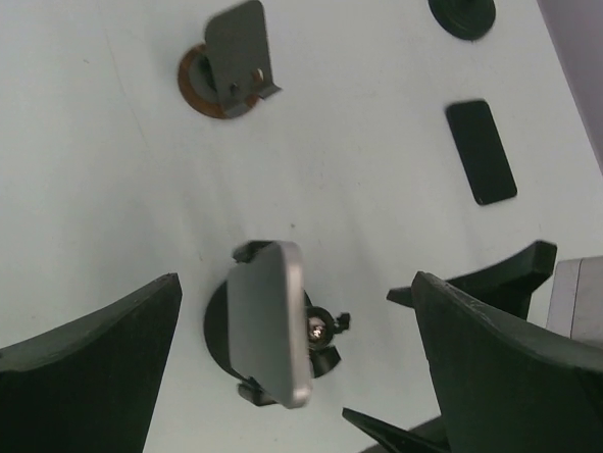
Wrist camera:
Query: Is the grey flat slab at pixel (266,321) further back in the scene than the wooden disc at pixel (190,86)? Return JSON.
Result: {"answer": false}
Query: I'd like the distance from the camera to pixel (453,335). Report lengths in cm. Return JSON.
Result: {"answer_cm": 11}
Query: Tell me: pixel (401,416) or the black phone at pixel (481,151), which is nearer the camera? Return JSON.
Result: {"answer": "pixel (401,416)"}
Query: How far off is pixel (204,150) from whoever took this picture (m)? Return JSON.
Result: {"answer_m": 0.43}
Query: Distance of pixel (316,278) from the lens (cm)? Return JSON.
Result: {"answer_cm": 44}
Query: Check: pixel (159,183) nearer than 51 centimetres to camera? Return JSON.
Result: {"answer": true}
